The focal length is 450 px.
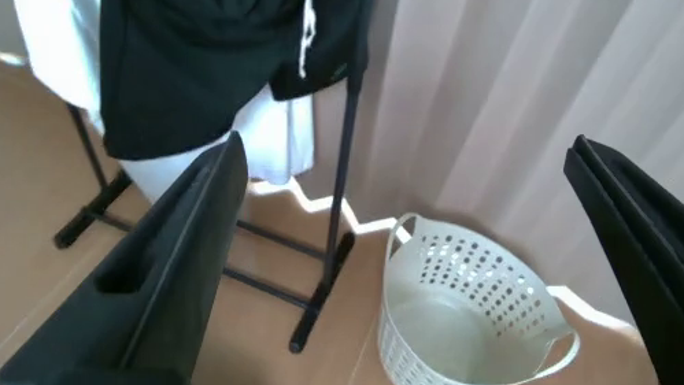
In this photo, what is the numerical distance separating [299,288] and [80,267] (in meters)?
0.575

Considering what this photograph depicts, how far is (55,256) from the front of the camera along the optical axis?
121.8 cm

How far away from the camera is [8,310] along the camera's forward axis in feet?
3.670

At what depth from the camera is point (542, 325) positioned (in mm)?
983

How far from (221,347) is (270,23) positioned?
0.826 meters

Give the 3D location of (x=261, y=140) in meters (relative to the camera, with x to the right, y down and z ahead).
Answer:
(-0.187, -0.123, 1.042)

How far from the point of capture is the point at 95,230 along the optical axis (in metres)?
1.279

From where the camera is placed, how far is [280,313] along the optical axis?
1.210 m

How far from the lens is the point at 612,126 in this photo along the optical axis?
776 millimetres

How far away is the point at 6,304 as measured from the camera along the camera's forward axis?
1126mm

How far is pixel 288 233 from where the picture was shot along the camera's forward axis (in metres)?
1.363

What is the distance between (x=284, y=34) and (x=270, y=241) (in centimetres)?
76.8

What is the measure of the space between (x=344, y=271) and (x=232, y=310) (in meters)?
0.325

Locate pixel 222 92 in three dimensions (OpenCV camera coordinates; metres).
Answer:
(-0.187, -0.159, 0.705)

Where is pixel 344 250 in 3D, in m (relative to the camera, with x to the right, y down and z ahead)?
(0.011, 0.171, 1.330)

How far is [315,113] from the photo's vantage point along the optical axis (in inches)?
43.58
